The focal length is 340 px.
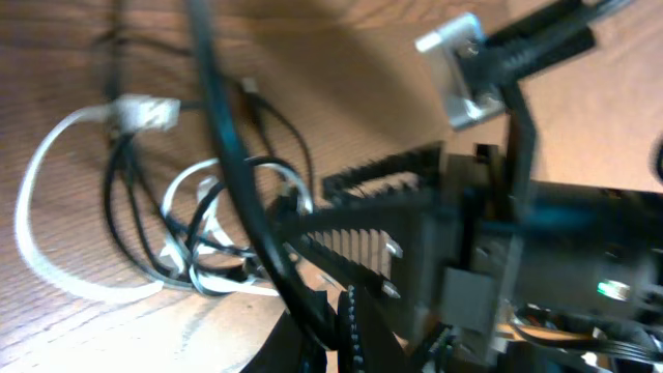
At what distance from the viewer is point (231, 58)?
11.40 inches

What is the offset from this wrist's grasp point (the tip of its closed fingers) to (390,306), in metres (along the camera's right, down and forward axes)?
(0.024, 0.016, 0.045)

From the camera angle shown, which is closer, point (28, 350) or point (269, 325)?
point (28, 350)

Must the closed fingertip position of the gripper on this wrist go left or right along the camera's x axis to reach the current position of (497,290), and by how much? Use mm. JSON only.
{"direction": "right", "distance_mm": 63}

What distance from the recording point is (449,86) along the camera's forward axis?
12.6 centimetres

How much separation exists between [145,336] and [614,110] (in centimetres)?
82.7

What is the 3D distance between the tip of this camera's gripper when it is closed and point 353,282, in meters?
0.06

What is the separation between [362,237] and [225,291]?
174 millimetres

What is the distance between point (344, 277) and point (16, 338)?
19.6 centimetres

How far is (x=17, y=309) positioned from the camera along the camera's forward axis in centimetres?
19.2

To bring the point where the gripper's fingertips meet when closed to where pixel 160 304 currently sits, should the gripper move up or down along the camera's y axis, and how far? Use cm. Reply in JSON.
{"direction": "down", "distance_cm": 5.0}

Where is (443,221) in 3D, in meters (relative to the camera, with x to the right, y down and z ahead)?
(0.040, 0.013, 0.124)

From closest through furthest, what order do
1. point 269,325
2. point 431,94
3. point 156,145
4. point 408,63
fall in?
point 156,145
point 269,325
point 408,63
point 431,94

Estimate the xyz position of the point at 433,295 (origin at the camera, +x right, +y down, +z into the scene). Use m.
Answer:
(0.039, 0.042, 0.131)

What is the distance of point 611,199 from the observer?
0.14 meters

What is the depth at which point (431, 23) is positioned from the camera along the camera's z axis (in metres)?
0.50

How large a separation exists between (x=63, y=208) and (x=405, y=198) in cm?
21.2

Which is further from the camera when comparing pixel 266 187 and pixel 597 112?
pixel 597 112

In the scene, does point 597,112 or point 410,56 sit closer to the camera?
point 410,56

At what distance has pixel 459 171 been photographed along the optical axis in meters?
0.15

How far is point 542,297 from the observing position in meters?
0.14

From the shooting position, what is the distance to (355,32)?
1.288 ft

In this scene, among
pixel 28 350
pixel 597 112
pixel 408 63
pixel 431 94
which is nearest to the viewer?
pixel 28 350

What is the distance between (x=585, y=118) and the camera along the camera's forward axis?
0.68 m

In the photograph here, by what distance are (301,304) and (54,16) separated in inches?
10.18

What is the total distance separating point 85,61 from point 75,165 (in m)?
0.07

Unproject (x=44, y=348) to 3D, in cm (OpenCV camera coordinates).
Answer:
(-17.3, 9.6, 19.8)
